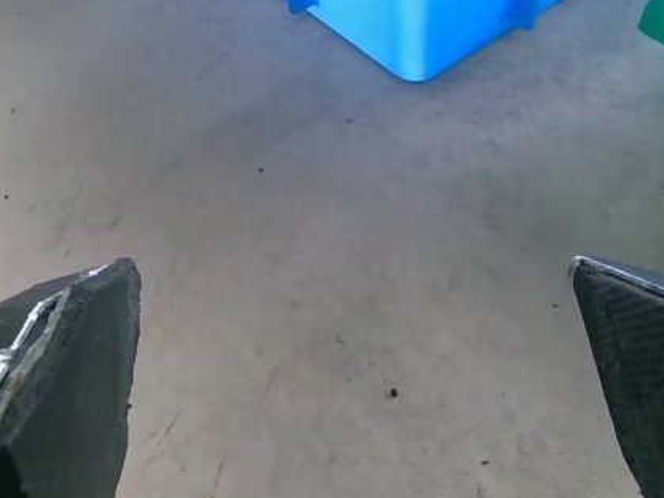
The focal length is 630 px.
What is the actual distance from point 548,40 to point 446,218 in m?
0.08

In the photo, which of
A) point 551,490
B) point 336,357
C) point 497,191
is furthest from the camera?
point 497,191

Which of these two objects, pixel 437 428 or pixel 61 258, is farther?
pixel 61 258

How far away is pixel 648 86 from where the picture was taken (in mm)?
183

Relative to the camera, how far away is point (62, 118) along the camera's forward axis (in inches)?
7.95

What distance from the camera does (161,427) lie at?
14.1 cm

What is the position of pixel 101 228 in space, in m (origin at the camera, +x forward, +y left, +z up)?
(0.175, 0.066, 0.006)

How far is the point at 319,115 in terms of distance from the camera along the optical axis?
0.19 m

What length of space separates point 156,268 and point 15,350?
10.1 cm

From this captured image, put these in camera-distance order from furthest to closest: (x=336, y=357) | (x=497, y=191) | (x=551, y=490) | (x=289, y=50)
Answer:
(x=289, y=50) → (x=497, y=191) → (x=336, y=357) → (x=551, y=490)

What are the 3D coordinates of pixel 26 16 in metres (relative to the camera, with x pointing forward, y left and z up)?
(0.238, 0.122, 0.093)

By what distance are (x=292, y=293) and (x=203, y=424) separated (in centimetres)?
3.8

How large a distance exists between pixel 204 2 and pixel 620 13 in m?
0.14

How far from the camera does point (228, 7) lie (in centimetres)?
22.6

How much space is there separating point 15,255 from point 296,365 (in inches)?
3.50

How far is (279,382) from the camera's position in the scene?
0.476 ft

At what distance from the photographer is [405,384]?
0.14 m

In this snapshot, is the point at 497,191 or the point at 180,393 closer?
the point at 180,393

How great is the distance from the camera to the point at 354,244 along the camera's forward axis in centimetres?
16.4

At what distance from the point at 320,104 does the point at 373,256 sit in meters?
0.06

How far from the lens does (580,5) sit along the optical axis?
0.679 feet

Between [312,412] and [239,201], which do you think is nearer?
[312,412]

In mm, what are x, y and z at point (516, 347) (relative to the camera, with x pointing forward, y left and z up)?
(144, -41, -22)
